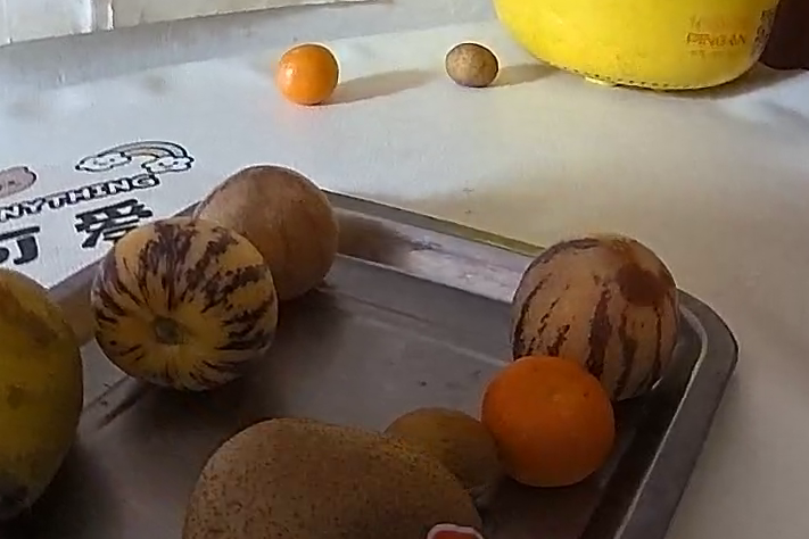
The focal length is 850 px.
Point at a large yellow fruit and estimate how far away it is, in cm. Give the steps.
Location: (186, 292)
Edge pixels: (91, 304), (277, 304)
Size in the image = 277 - 91 = 186 px
Actual size ~ 5.2 cm
Distance = focal length * actual size / size in the image = 850 * 5.2 / 186 = 23.8 cm
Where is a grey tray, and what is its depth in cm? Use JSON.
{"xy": [406, 323], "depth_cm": 27.7}
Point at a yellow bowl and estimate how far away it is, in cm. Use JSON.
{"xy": [614, 10], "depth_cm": 40.2}
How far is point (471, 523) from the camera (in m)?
0.13
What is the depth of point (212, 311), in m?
0.23
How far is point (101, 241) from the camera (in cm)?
33.2
